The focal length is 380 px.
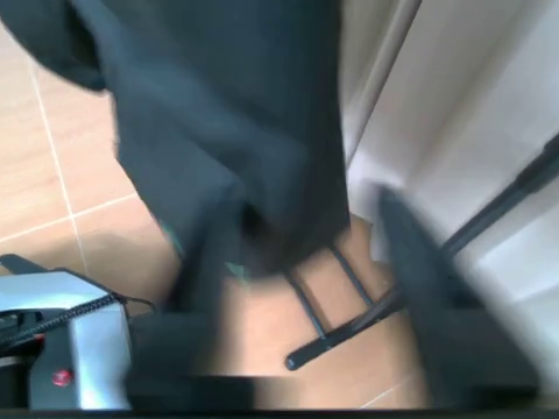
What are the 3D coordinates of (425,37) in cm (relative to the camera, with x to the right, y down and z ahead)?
(27.3, -32.1, 70.1)

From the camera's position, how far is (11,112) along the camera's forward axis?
1.201 m

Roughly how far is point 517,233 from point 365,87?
45.0 cm

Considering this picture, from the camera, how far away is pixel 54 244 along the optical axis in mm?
1015

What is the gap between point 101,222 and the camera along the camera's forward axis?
3.476 ft

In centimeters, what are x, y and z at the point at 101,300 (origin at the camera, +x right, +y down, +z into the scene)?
(-34.9, 18.1, 73.6)

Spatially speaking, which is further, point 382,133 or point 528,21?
point 382,133

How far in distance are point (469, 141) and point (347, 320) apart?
540 millimetres

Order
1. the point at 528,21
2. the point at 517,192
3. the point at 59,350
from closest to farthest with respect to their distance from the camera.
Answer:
the point at 517,192
the point at 528,21
the point at 59,350

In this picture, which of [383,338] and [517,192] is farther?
[383,338]

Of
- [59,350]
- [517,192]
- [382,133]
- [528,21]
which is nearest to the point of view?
[517,192]

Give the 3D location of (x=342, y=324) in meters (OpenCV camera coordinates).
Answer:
(0.169, 0.306, 1.000)

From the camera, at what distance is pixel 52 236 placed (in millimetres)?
1025

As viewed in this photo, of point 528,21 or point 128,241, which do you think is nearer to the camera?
point 528,21

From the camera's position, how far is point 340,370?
3.117ft

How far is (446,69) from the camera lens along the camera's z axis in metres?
0.658

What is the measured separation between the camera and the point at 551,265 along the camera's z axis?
68.4 cm

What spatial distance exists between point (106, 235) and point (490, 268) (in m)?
0.983

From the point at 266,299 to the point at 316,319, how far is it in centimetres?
14.4

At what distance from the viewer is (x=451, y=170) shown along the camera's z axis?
84.3 cm

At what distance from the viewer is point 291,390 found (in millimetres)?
917

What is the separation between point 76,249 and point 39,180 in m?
0.260

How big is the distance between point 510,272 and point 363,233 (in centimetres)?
42.3
